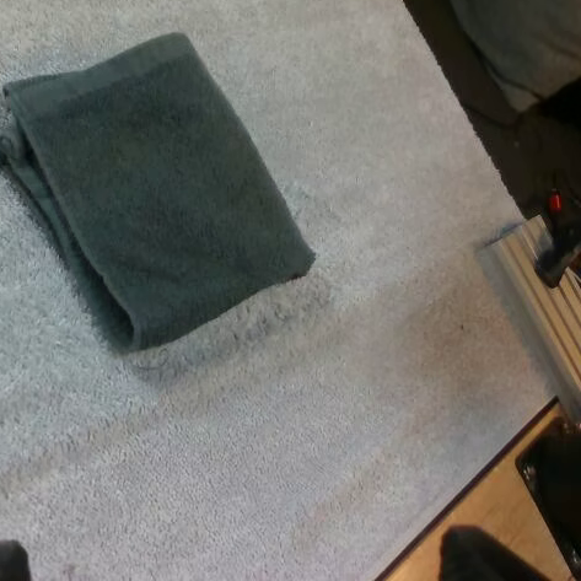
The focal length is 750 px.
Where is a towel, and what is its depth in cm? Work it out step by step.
Position in the image: (132, 154)
Endpoints: (81, 71), (214, 316)
Apparent size = √((214 − 81)² + (316 − 71)²) = 279 px
Physical size ≈ 13.5 cm
Distance from the camera = focal length × physical size / apparent size = 750 × 13.5 / 279 = 36.3 cm
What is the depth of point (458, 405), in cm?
46.2
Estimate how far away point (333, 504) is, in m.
0.375
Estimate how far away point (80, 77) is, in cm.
36.1
